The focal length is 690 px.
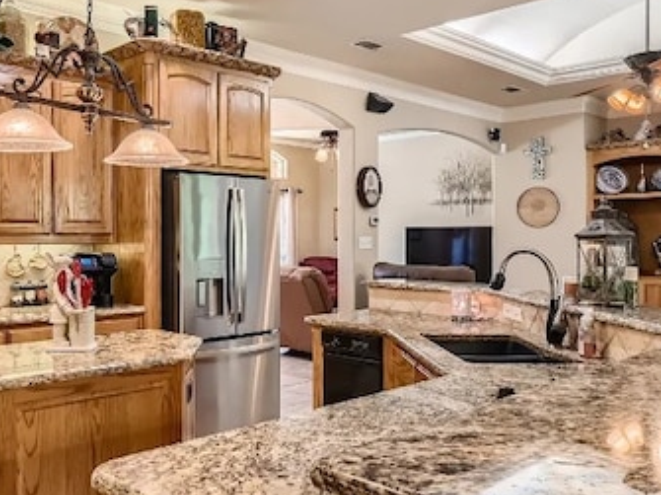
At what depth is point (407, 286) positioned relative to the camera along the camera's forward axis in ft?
13.1

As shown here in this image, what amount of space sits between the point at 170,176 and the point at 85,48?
1755 mm

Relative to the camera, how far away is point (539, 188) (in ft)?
27.6

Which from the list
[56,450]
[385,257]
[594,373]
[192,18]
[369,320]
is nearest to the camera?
[594,373]

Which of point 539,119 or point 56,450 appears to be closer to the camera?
point 56,450

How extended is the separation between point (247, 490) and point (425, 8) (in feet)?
13.8

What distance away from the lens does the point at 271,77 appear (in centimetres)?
492

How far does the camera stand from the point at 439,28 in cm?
552

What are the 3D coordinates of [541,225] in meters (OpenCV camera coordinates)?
(2.36, -0.24, 8.40)

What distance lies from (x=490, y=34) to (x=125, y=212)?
3704 mm

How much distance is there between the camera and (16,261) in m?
4.04

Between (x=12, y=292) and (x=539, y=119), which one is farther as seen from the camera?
(x=539, y=119)

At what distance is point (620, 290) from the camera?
3003mm

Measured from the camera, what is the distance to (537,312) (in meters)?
3.22

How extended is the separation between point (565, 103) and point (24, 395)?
730 cm

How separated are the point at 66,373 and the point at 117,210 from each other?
94.4 inches

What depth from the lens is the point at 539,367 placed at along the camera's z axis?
2352 mm

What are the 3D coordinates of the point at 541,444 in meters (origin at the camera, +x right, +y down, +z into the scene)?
(0.25, 0.24, 0.89)

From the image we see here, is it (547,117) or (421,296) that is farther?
(547,117)

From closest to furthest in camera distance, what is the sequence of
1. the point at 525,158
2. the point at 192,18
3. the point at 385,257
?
the point at 192,18 → the point at 525,158 → the point at 385,257

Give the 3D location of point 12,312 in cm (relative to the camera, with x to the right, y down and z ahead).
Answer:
(-178, 37, 362)

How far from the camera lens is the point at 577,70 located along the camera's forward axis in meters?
6.91

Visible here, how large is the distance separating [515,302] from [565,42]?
4.43 m
